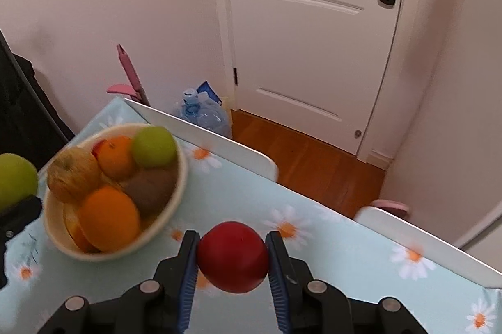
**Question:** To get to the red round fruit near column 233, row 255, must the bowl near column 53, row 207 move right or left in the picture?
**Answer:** Right

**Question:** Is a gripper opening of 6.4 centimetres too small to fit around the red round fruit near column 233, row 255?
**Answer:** No

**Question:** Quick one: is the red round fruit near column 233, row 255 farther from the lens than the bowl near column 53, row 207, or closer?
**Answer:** Closer

